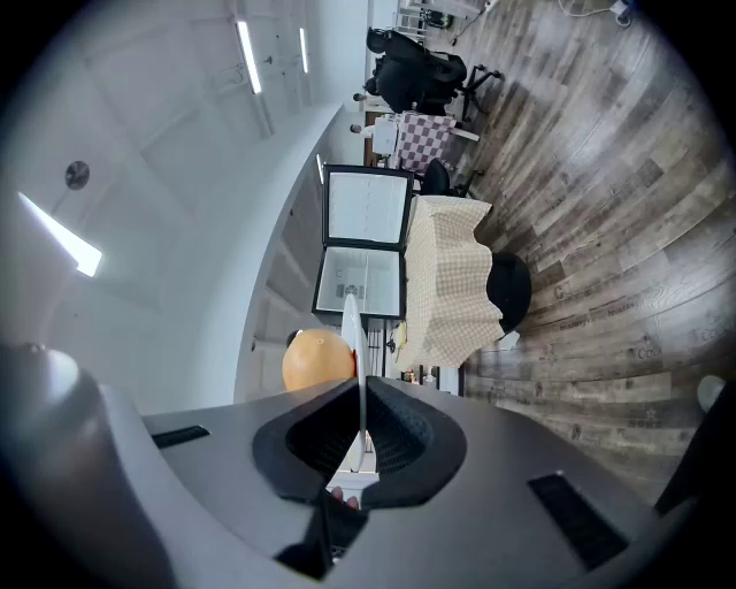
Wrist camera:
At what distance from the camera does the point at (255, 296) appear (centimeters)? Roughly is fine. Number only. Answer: 178
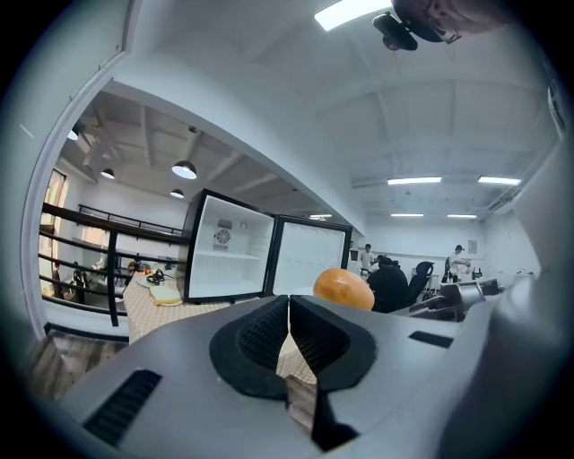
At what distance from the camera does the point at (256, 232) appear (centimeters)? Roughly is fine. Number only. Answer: 86
